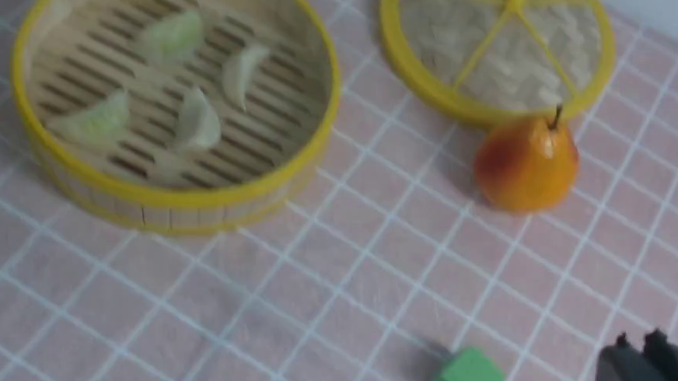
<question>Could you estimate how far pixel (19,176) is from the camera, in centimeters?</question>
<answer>Close to 50.6 centimeters.</answer>
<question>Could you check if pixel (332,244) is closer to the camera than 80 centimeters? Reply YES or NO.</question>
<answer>YES</answer>
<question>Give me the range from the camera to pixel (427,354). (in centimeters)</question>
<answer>50.0 centimeters from the camera.</answer>
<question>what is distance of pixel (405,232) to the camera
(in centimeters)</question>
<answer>It's 54.2 centimeters away.</answer>
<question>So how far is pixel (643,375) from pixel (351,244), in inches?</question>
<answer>Somewhere around 17.1 inches.</answer>
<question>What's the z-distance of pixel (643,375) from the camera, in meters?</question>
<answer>The depth is 0.094 meters.</answer>
